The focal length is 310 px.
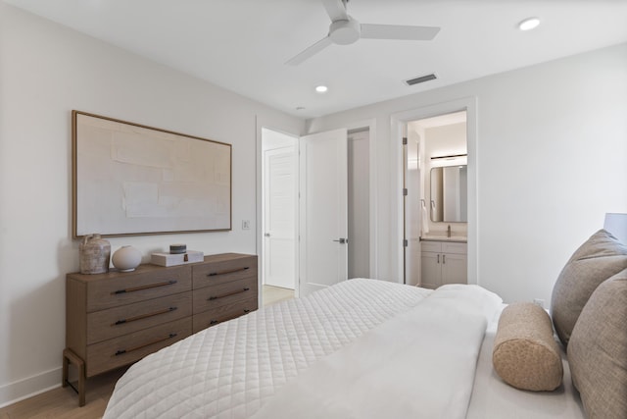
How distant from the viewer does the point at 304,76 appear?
9.57 feet

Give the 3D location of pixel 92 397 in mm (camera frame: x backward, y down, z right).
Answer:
(-2000, 1219, -1432)

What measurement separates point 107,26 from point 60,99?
602 mm

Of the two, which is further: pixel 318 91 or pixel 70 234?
pixel 318 91

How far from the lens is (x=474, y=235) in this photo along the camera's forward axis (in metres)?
3.00

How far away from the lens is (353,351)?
41.4 inches

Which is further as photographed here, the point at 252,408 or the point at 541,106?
the point at 541,106

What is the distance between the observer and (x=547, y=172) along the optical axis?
8.73ft

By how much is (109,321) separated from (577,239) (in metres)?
3.56

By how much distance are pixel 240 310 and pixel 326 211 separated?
5.46 ft

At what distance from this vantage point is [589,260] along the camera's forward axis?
1.11 metres

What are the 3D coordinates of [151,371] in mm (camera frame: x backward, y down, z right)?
(-1050, 550, -552)

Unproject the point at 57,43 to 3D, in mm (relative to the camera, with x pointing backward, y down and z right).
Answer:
(-2121, -1138, -1761)

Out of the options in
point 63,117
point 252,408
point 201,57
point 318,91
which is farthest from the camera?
point 318,91

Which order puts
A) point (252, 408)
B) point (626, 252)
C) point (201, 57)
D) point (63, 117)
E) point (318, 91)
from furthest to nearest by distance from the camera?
point (318, 91), point (201, 57), point (63, 117), point (626, 252), point (252, 408)

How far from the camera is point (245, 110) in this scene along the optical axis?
3.46 meters

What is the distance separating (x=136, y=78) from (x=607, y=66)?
3.78 m

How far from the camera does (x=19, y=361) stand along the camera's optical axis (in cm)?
196

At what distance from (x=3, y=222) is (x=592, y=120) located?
4.27 m

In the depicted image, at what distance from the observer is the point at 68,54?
7.12 feet

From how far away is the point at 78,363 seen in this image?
76.0 inches

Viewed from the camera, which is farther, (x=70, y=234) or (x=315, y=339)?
(x=70, y=234)

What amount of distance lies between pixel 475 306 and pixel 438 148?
3630mm
